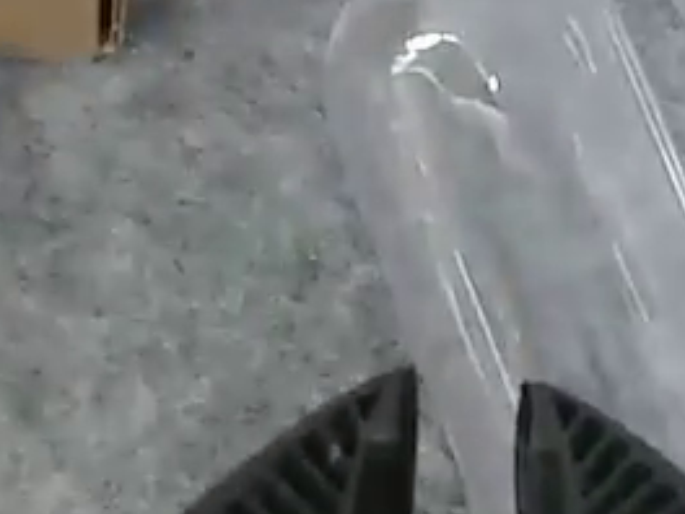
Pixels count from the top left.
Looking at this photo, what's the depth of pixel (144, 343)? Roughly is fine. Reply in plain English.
It's roughly 161 millimeters from the lens.
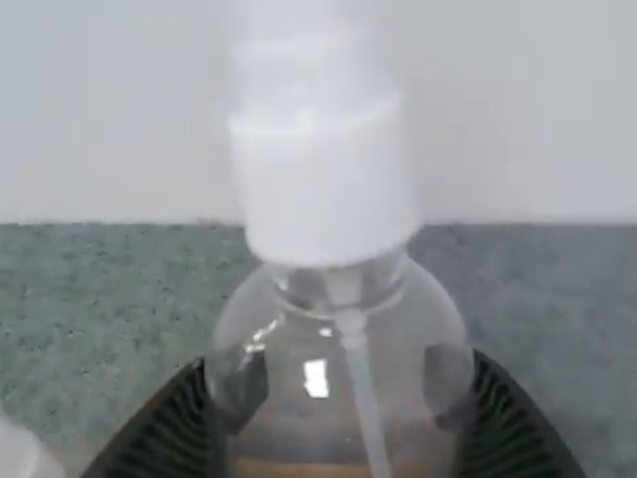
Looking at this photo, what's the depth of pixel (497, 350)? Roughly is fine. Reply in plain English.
It's roughly 328 millimeters from the lens.
